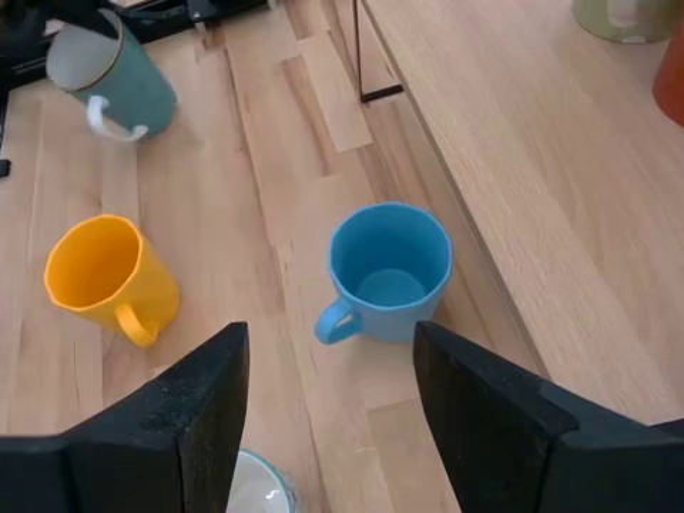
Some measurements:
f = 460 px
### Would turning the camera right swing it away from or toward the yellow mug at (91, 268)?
Away from.

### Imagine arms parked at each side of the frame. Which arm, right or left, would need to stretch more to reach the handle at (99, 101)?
Right.

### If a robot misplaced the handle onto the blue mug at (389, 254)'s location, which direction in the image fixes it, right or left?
Left.

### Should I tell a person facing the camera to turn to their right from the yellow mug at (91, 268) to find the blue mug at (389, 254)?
No.

